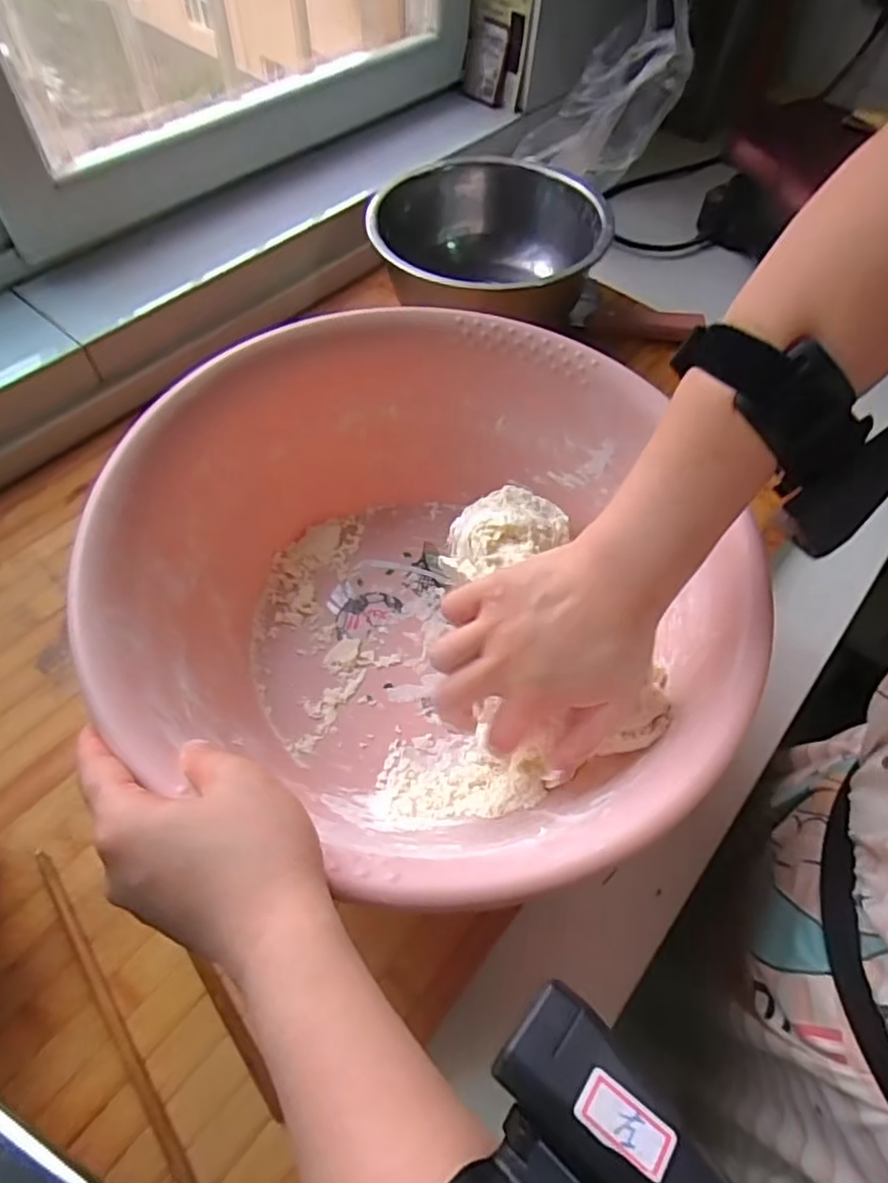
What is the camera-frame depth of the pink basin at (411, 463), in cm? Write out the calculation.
Edges: (66, 609), (774, 609)
Actual span parallel to the image plane ≈ 44.3 cm
Span in the image = 774 − 66 = 708 px
Focal length ≈ 630 px
Depth = focal length × actual span / span in the image = 630 × 44.3 / 708 = 39.4 cm
